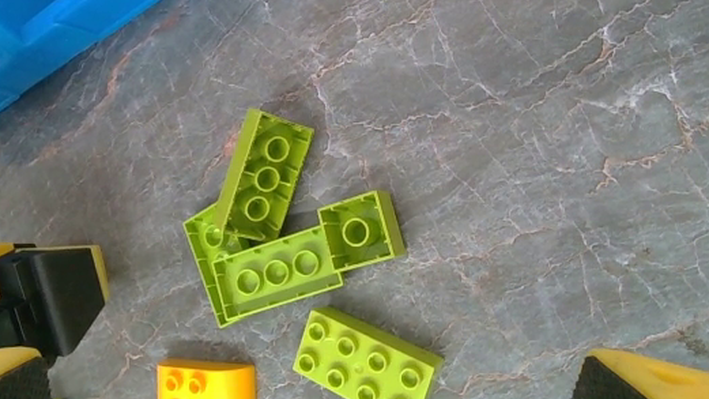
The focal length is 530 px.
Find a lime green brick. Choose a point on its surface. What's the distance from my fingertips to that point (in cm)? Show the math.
Where the fingertips would meet: pixel (311, 372), depth ≈ 9.3 cm
Lime green brick: pixel (350, 357), depth ≈ 24.7 cm
Ahead = object depth - fingertip depth = 24.7 - 9.3 = 15.4 cm
Right of the fingertips ≈ 1.9 cm
Down from the fingertips ≈ 5.1 cm
Distance = √(ahead² + right² + down²) = √(15.4² + 1.9² + 5.1²) = 16.3 cm
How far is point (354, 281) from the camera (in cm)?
27.0
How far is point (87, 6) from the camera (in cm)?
30.7
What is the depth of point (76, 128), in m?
0.376
